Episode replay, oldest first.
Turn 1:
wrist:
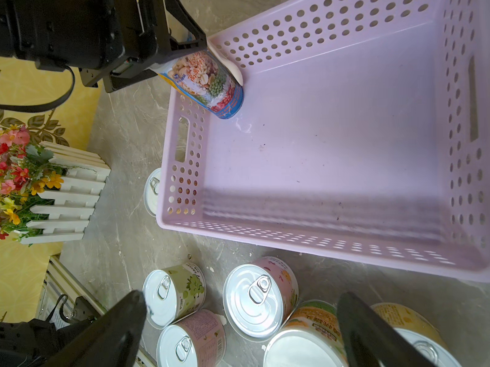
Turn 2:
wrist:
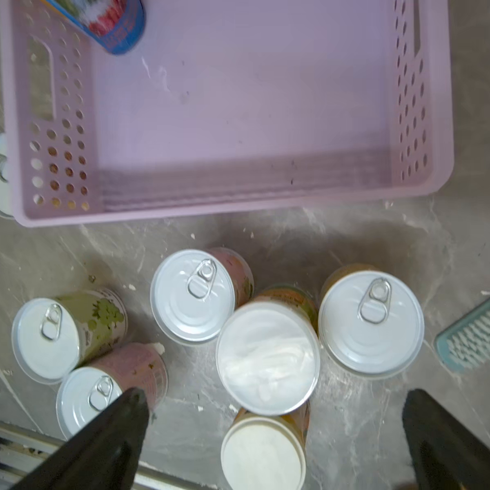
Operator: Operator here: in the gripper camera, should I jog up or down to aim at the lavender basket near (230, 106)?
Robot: Up.
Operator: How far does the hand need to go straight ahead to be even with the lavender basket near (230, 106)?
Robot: 0.251m.
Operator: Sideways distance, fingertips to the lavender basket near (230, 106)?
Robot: Left: 0.041m.
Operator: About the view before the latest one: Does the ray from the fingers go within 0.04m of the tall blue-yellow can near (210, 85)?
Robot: No.
